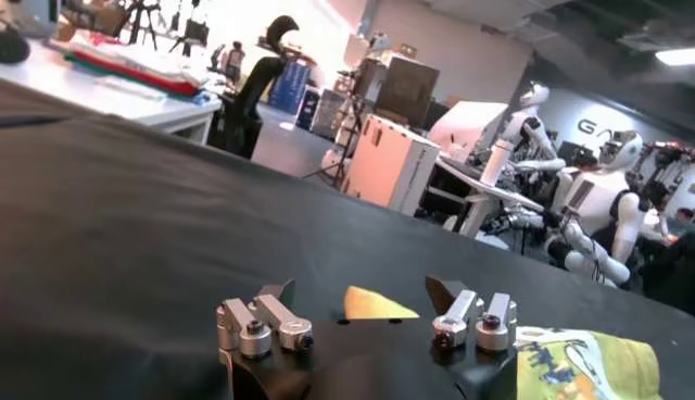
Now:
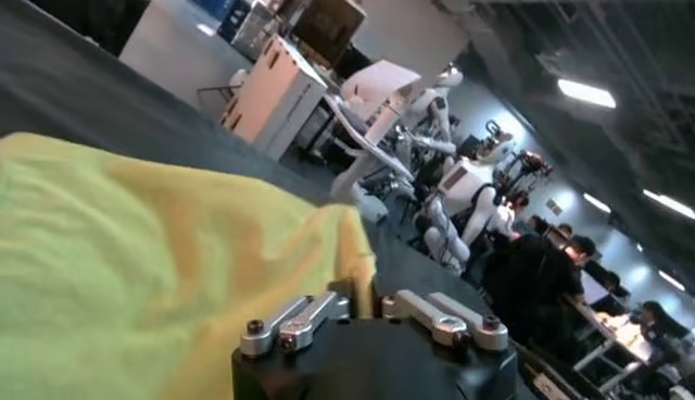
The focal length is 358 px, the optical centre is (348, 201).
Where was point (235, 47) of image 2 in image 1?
[313, 132]
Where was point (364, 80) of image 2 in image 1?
[452, 127]
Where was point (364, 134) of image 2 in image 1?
[479, 178]
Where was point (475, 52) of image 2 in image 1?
[542, 59]
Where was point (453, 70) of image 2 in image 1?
[535, 87]
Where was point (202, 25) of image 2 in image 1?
[283, 123]
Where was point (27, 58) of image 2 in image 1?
[288, 208]
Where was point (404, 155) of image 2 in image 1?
[511, 185]
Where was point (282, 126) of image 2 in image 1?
[407, 194]
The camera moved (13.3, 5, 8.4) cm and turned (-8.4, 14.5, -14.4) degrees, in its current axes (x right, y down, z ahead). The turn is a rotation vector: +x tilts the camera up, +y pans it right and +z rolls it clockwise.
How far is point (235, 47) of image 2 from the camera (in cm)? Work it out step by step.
Match in image 1: (313, 132)
Lens distortion: small
Without the rotation = (313, 132) rotated by (8.4, -14.5, 14.4) degrees = (242, 51)
Shift in x = 242 − 235 = 7 px, too small to triangulate
Estimated depth ≈ 564.4 cm
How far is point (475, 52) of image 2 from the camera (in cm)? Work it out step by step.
Match in image 1: (542, 59)
Lens distortion: small
Without the rotation = (542, 59) rotated by (8.4, -14.5, 14.4) degrees = (478, 55)
Shift in x = 478 − 475 = 3 px, too small to triangulate
Estimated depth ≈ 694.9 cm
